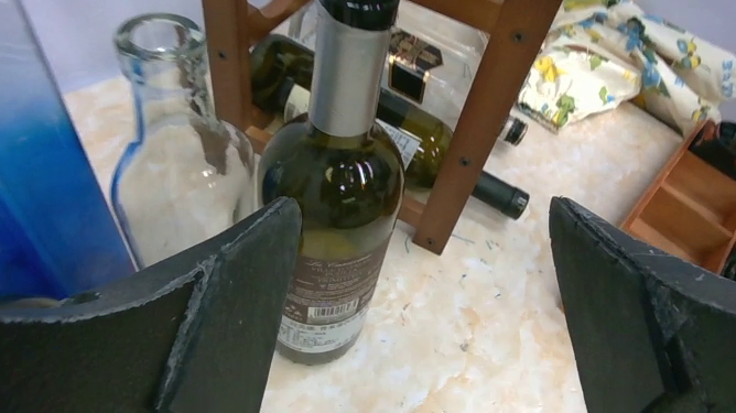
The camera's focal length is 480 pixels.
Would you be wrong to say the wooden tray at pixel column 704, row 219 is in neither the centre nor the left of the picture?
no
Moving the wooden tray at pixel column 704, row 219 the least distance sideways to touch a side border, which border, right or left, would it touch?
right
